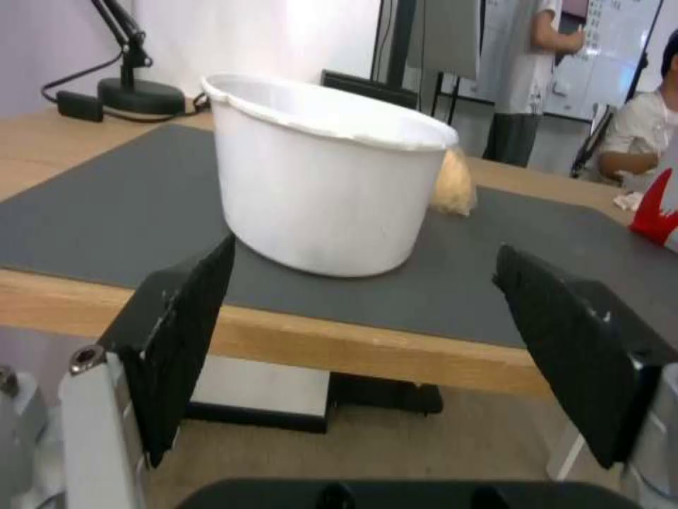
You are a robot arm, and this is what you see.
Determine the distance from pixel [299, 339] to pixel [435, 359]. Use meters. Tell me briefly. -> roughly 0.100 meters
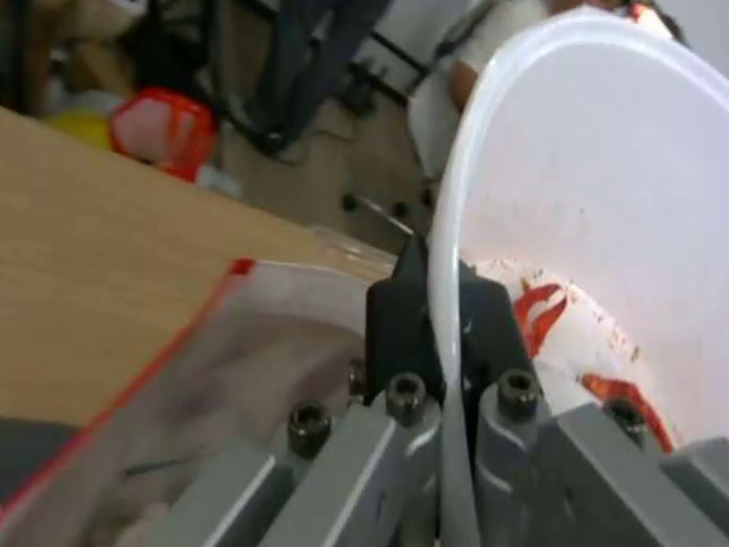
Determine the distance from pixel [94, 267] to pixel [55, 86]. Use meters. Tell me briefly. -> roughly 1.263 meters
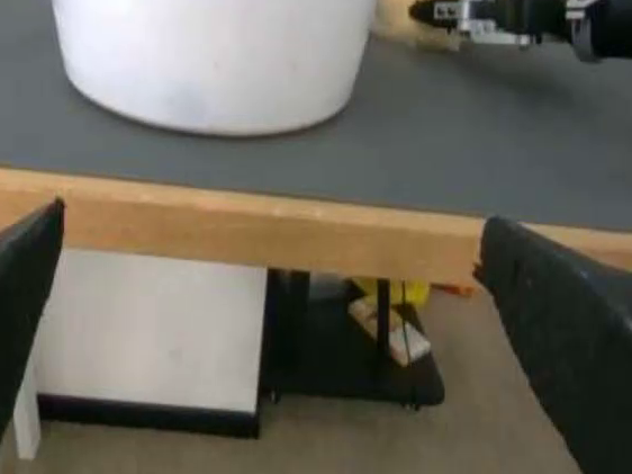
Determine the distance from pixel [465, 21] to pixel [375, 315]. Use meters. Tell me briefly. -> roughly 1.046 meters
